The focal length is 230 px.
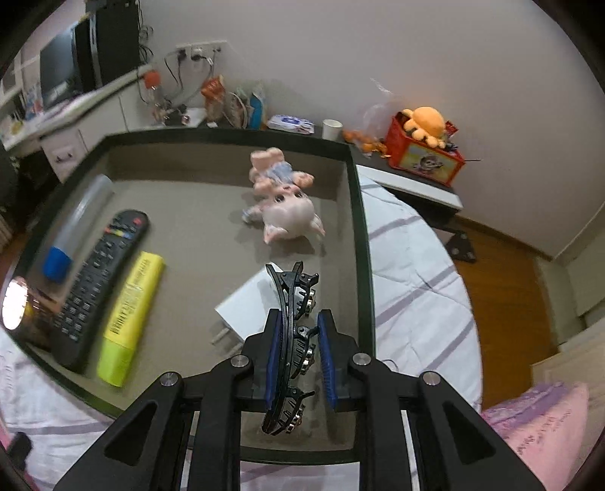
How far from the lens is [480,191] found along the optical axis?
1.08 m

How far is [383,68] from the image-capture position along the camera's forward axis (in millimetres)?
659

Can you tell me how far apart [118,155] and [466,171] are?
1463 mm

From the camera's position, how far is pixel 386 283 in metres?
0.18

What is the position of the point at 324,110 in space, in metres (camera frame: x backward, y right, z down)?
(-0.863, 0.115, -0.647)

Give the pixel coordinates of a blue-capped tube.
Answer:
(76, 223)

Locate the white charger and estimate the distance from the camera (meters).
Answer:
[250, 306], 0.133 meters

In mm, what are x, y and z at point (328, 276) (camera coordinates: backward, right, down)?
(-176, 23, 14)

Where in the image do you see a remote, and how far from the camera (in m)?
(98, 280), 0.128 m

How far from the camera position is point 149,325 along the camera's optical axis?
0.14 meters

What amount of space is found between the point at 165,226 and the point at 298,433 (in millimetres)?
191

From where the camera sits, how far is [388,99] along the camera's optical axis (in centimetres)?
71.8

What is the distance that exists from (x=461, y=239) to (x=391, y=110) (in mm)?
955

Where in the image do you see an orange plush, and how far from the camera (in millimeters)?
(427, 121), 674 millimeters

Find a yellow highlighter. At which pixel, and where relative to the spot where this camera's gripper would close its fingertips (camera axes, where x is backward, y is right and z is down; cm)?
(131,317), offset (0.7, -11.2, 0.3)

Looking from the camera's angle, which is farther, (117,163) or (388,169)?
(388,169)

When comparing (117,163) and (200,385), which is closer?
(200,385)

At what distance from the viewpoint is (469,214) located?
1265 mm

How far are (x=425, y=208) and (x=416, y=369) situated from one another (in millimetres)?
885

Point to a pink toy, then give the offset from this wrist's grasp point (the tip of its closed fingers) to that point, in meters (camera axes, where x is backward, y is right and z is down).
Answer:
(284, 212), offset (-0.032, -0.011, -0.069)

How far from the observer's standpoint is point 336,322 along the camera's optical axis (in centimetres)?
15.3

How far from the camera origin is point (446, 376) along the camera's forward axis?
0.14m

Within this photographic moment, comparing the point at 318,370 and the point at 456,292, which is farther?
the point at 456,292
